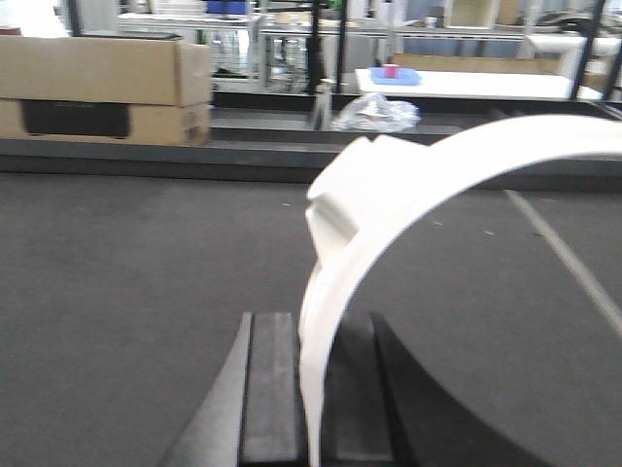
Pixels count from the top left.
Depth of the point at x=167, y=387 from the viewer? 55.0 cm.
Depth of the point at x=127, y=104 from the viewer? 103.5 cm.
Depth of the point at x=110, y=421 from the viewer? 50.8 cm.
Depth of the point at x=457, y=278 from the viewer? 76.2 cm.
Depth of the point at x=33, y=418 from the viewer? 50.7 cm.
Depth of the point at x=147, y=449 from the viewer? 47.9 cm.
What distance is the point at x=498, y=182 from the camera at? 105.5 cm.
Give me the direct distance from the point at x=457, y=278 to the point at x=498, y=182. 38.4 cm.
